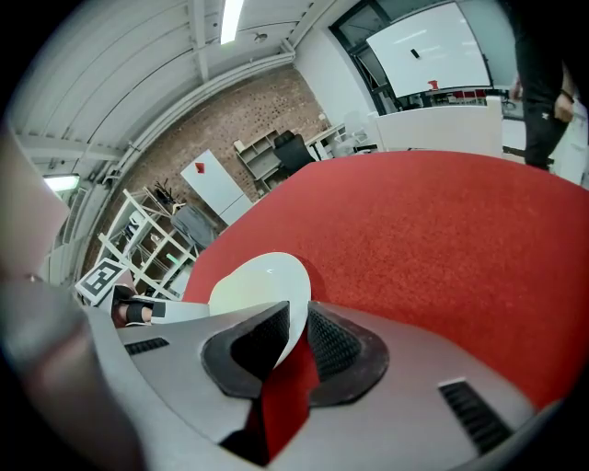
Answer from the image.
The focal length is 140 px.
What's the z-distance of the spot at (393,329) from the camera (inches)? Just the number.
=> 2.3
Has the spot at (343,321) got more than 1.8 inches of space between it and the camera?
=> Yes.
Is the spot at (262,311) nearer to the point the photo was taken from than the spot at (229,325)?
=> No.
Distance of the spot at (343,321) relative to the spot at (239,324) (inches)? Just the number.
=> 2.4
distance from the spot at (393,329) to the spot at (244,320) (inches)? Just the number.
=> 3.4
What's the camera depth reading for the spot at (265,316) (inches)? Just the number.
=> 3.1
I'd like to know the distance between the spot at (229,325) and the spot at (262,311). [inches] Just the number.
=> 1.0
How far is the spot at (239,324) from me, looking through this camera (inches)? Just the number.
=> 2.7
